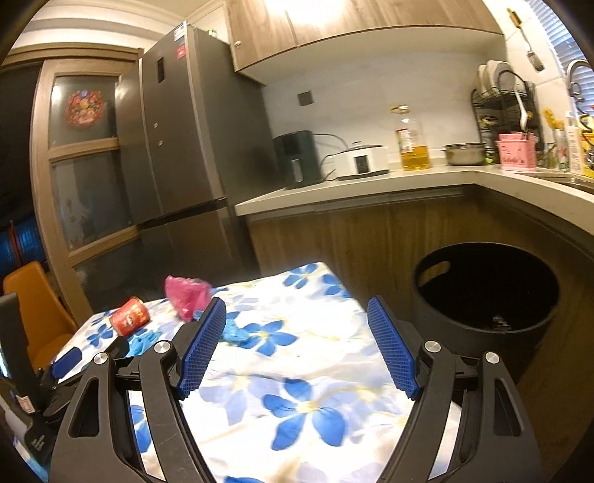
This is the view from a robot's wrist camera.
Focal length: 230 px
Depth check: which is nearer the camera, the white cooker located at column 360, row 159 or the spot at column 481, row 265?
the spot at column 481, row 265

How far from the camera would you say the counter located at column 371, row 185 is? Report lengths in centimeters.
77.1 centimeters

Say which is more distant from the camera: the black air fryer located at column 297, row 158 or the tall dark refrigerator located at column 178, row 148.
the black air fryer

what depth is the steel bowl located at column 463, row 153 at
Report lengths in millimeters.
844 millimeters

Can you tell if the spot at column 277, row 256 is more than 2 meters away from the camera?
no

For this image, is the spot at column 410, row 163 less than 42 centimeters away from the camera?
no

